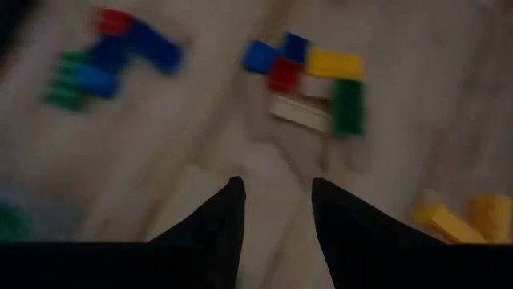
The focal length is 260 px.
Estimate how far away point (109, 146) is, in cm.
29.6
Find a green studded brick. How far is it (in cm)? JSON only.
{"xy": [348, 105], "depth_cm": 28.4}
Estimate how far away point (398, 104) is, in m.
0.328
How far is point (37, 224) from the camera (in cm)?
27.5
